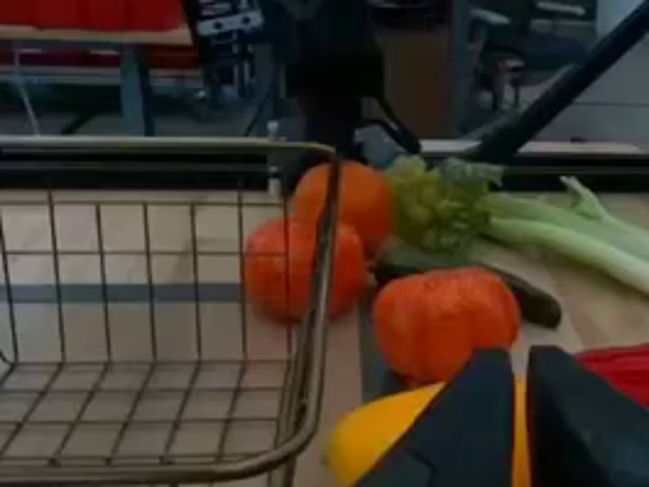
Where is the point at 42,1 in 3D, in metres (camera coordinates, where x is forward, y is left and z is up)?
(2.233, 0.724, 0.636)

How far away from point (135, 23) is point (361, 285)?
1.921 meters

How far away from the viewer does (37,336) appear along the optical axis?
51.1cm

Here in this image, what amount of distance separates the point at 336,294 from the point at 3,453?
0.657 feet

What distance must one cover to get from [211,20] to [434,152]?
1.067 feet

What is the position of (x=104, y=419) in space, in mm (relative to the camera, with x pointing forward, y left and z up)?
(426, 109, -90)

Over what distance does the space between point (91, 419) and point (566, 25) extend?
483.1 cm

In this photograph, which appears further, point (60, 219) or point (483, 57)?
point (483, 57)

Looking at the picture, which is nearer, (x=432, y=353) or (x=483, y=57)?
(x=432, y=353)

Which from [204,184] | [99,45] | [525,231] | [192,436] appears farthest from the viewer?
[99,45]

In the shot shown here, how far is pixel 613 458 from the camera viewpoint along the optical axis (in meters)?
0.069

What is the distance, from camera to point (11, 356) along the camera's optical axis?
489 mm

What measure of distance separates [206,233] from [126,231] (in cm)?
6.4

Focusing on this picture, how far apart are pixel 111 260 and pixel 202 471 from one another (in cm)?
44.7

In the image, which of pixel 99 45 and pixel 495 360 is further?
pixel 99 45

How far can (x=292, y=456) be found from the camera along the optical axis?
195 mm

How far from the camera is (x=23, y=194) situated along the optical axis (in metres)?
0.759

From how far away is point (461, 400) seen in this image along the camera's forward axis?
0.086 meters

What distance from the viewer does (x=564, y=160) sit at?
0.799m

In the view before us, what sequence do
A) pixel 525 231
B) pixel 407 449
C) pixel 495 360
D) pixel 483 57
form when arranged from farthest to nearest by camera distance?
1. pixel 483 57
2. pixel 525 231
3. pixel 495 360
4. pixel 407 449

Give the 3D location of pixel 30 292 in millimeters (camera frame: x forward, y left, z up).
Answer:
(569, 193, -33)

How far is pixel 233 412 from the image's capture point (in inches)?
16.74

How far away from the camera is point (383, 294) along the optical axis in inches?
17.68
